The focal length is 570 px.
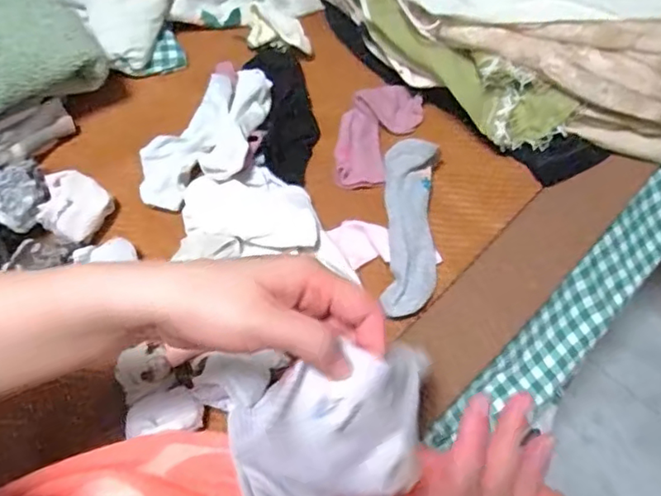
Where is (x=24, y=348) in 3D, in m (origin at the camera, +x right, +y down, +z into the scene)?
(-0.171, 0.056, 0.317)

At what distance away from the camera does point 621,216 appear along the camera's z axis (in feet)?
2.012

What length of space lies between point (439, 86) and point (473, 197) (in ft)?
0.445

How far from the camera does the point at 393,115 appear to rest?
2.219 ft

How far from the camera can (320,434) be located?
0.995 feet

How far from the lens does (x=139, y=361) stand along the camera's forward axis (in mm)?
532

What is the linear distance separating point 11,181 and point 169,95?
0.227 metres

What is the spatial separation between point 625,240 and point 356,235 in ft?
0.962

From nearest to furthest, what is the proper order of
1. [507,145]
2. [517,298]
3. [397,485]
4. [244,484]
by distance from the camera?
[397,485] → [244,484] → [517,298] → [507,145]

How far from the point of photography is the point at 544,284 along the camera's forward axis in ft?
1.864

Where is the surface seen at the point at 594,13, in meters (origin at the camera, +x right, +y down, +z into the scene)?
(0.274, -0.243, 0.591)

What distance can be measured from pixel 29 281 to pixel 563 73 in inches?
20.89

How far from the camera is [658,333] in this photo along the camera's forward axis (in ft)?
3.487

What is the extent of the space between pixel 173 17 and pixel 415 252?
1.464 ft

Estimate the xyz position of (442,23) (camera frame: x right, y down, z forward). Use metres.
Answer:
(0.119, -0.238, 0.603)

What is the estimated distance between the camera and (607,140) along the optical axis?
610 mm

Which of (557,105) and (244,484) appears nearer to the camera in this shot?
(244,484)

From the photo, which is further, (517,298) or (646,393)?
(646,393)

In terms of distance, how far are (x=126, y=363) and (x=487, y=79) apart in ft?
1.499

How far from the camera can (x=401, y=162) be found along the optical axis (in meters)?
0.605

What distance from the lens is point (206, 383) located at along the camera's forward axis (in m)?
0.500

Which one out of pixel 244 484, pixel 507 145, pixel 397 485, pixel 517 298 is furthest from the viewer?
pixel 507 145

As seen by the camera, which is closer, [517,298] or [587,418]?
[517,298]
